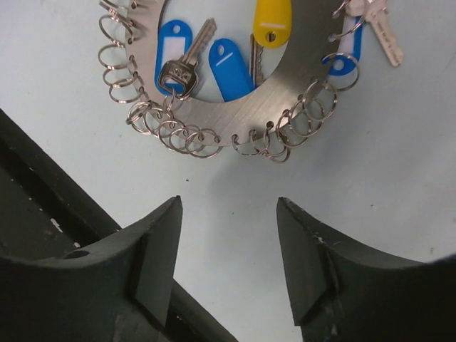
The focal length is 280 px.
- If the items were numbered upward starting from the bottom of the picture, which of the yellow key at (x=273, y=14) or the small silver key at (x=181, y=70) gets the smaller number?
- The small silver key.
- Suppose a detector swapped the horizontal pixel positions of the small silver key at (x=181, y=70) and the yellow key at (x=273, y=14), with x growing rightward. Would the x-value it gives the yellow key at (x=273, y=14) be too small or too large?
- Too small.
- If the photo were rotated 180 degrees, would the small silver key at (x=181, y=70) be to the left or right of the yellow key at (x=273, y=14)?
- Right.
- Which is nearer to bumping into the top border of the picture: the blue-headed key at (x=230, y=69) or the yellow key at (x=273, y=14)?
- The yellow key.
